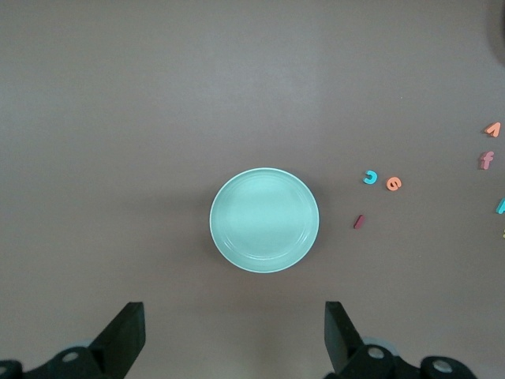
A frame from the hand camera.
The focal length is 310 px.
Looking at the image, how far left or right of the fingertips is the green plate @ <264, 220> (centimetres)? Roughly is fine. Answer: 3 right
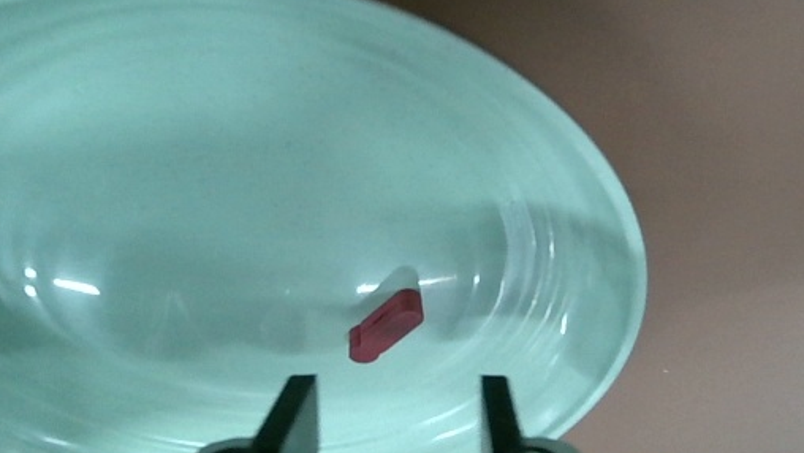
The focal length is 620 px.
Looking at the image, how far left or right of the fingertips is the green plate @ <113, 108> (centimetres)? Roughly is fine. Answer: 6 left
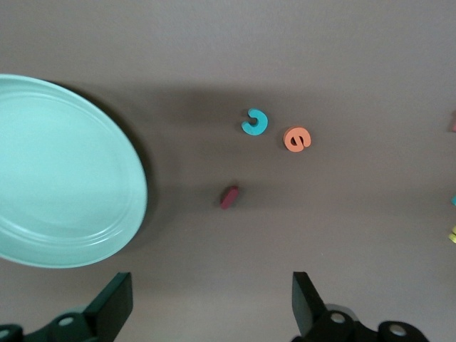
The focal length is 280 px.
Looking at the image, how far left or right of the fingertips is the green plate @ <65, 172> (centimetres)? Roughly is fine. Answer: 16 left
